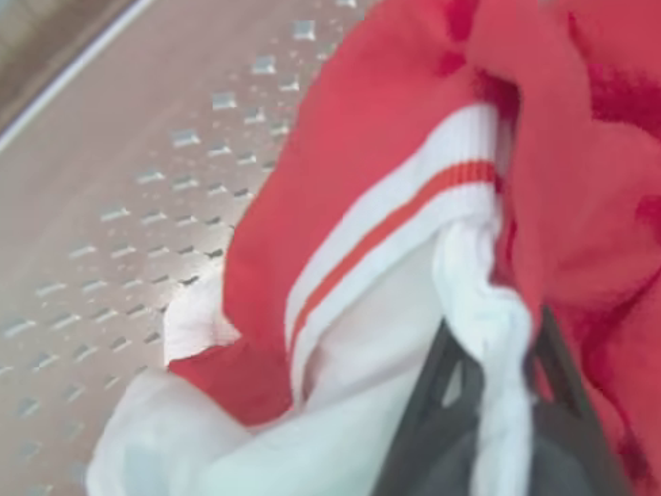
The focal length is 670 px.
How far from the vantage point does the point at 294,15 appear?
0.529ft

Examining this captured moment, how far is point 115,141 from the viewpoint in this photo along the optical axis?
165 mm

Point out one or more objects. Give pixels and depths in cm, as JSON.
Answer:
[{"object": "basket", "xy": [57, 90], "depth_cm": 14.6}]

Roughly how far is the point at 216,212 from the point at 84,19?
0.074 meters

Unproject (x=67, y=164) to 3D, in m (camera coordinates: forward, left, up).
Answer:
(0.162, 0.055, 0.018)

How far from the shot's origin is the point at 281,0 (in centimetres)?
15.5

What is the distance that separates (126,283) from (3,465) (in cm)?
5.3

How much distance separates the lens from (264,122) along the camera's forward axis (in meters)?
0.187

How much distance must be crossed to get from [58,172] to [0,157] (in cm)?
1.3

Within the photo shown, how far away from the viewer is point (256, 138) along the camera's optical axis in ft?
0.623

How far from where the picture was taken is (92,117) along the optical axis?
156 mm

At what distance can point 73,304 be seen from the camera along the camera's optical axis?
0.196 metres

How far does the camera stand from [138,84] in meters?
0.155

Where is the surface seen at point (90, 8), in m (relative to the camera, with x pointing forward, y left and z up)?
(0.137, 0.042, 0.044)
